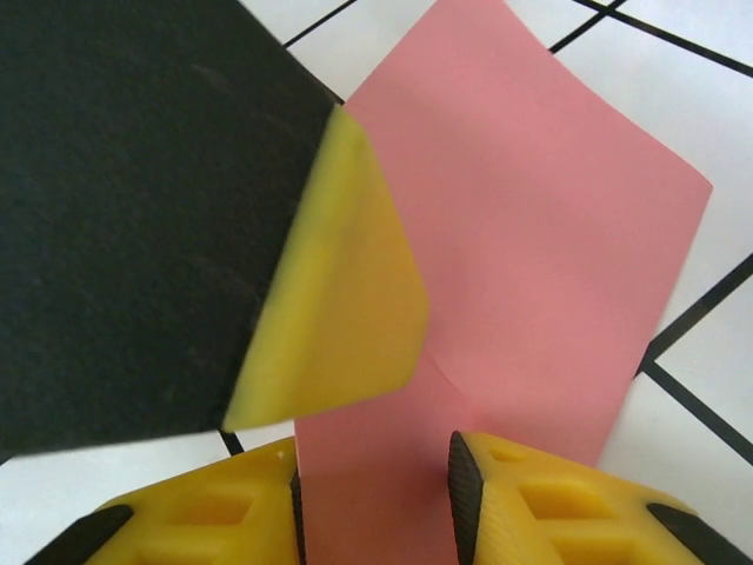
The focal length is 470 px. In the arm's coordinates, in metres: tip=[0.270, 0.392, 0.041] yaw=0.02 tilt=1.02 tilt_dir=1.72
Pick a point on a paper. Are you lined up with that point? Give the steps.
Paper: at (530, 270)
Going straight down, the gripper lands at: (386, 459)
Offset right in the image ≈ 0.038 m
Offset up in the image ≈ 0.051 m
Image right, in the arm's axes = (cos(yaw), sin(yaw)) = (cos(0.02), sin(0.02)) = (1.000, 0.020)
Image up, in the arm's axes = (-sin(yaw), cos(yaw)) = (-0.020, 1.000)
Move = offset right · image right + offset up · image up = 0.038 · (1.000, 0.020) + 0.051 · (-0.020, 1.000) = (0.037, 0.052) m
New position = tip + move = (0.270, 0.392) + (0.037, 0.052) = (0.307, 0.444) m
Distance to move = √(0.037² + 0.052²) = 0.064 m
Lined up (within 0.02 m)? 0.064 ≥ 0.02, so no
